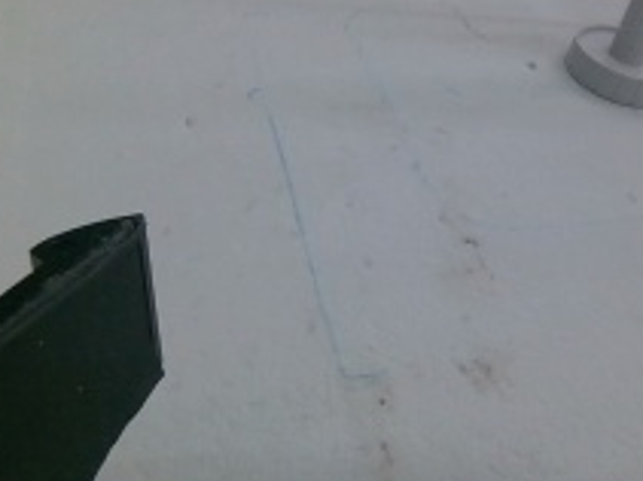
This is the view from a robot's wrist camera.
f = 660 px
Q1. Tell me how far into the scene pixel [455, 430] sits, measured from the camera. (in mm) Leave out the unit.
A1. 189

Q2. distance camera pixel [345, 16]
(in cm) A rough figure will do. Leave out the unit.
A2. 35

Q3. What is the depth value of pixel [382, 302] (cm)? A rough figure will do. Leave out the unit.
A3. 22

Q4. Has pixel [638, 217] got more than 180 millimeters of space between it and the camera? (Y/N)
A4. Y

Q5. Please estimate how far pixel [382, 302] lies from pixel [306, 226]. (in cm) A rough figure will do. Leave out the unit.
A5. 4

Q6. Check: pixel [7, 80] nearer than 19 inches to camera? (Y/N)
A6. Y

